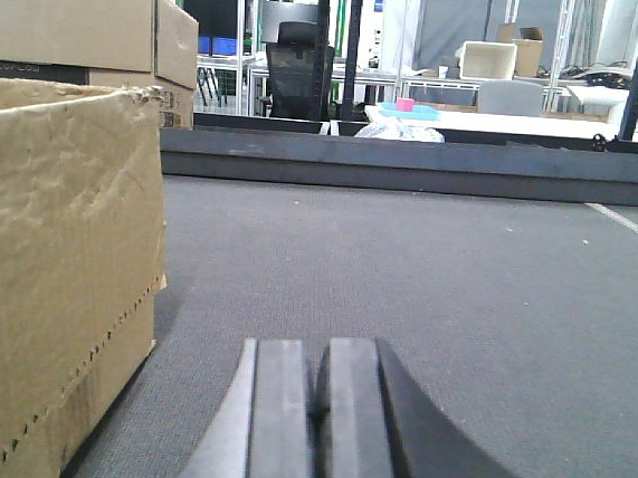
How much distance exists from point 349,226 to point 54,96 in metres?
0.451

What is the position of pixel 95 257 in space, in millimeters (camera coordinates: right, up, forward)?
(-122, -10, 303)

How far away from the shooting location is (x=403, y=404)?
9.2cm

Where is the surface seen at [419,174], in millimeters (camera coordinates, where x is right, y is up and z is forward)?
(177, 113, 975)

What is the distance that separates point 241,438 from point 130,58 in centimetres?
93.9

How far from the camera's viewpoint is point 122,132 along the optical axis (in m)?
0.324

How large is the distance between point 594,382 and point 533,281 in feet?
0.643

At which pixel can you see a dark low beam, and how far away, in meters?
(427, 164), 0.968 meters

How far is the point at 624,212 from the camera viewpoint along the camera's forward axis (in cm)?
92.4

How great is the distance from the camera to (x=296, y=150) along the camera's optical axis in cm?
94.9

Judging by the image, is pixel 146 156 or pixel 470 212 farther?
pixel 470 212

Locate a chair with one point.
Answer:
[298,74]

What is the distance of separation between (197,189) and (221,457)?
842 millimetres

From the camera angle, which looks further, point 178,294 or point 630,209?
point 630,209

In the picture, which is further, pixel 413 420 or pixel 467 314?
pixel 467 314

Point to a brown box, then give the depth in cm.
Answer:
[53,270], 25.9 cm

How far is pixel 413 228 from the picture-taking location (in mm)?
773

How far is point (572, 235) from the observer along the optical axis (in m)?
0.788

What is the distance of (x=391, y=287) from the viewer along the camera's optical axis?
576 millimetres

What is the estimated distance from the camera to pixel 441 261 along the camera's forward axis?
0.654 m
